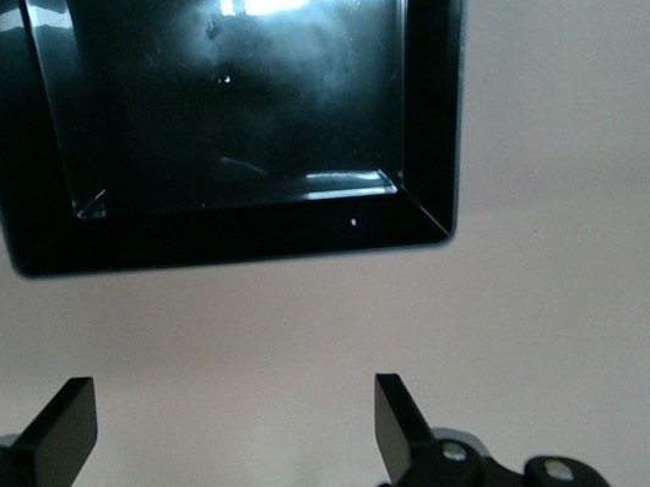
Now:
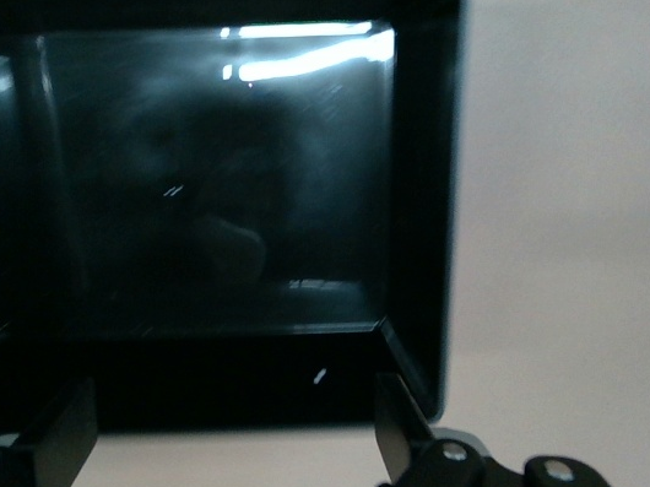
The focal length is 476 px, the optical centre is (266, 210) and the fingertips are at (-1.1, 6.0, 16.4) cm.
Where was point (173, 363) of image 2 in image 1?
[231, 222]
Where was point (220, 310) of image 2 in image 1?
[264, 184]
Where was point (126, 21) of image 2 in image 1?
out of view
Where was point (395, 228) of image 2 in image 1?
[411, 102]
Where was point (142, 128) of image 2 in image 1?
[193, 26]
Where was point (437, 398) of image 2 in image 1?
[451, 227]
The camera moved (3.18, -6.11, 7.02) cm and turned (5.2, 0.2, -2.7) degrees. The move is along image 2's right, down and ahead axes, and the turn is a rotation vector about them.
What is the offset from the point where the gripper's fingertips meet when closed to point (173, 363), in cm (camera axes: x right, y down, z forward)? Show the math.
Match in image 1: (231, 222)
Lens distortion: small
With the camera's turn undone = (231, 222) rotated by (-5.2, -0.2, 2.7) degrees = (228, 264)
Disparity in y = 264 − 363 = -99 px
Pixels from centre = 264 − 210 = 54 px
Depth = (focal length × move down − pixels from centre × move ahead) ÷ disparity = (476 × (-6.11) − 54 × 7.02) ÷ (-99) = (-2908.36 − 379.08) ÷ (-99) = -3287.44 ÷ (-99) = 33.2 cm
Right of the camera = (x − centre x) × depth ÷ focal length = (173 − 266) × 33.2 ÷ 476 = -6.5 cm
Down from the camera = (y − centre y) × depth ÷ focal length = (363 − 210) × 33.2 ÷ 476 = 10.7 cm
From the fingertips = (right, down, depth) − fingertips = (-6.5, 10.7, 33.2) − (-1.1, 6.0, 16.4) = (-5.4, 4.7, 16.8) cm
If I closed now, would that point be between the fingertips? no
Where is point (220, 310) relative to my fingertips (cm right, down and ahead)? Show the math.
Match in image 1: (264, 184)
Lens distortion: small
With the camera's turn undone = (264, 184) rotated by (-5.2, -0.2, 2.7) degrees = (263, 227)
Disparity in y = 227 − 310 = -83 px
Pixels from centre = 227 − 210 = 17 px
Depth = (focal length × move down − pixels from centre × move ahead) ÷ disparity = (476 × (-6.11) − 17 × 7.02) ÷ (-83) = (-2908.36 − 119.34) ÷ (-83) = -3027.7 ÷ (-83) = 36.5 cm
Right of the camera = (x − centre x) × depth ÷ focal length = (220 − 266) × 36.5 ÷ 476 = -3.5 cm
Down from the camera = (y − centre y) × depth ÷ focal length = (310 − 210) × 36.5 ÷ 476 = 7.7 cm
From the fingertips = (right, down, depth) − fingertips = (-3.5, 7.7, 36.5) − (-1.1, 6.0, 16.4) = (-2.4, 1.7, 20.1) cm
If I closed now, would that point be between the fingertips? no
